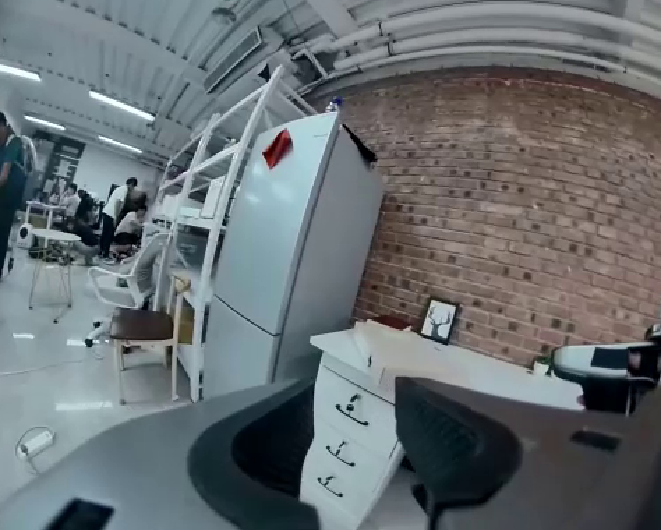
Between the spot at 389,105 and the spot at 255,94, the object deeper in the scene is the spot at 389,105.
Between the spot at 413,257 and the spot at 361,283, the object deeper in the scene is the spot at 361,283.
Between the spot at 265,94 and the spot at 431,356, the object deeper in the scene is the spot at 265,94.
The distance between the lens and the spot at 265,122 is 1071 millimeters.
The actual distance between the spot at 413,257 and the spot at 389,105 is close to 1180 millimeters.
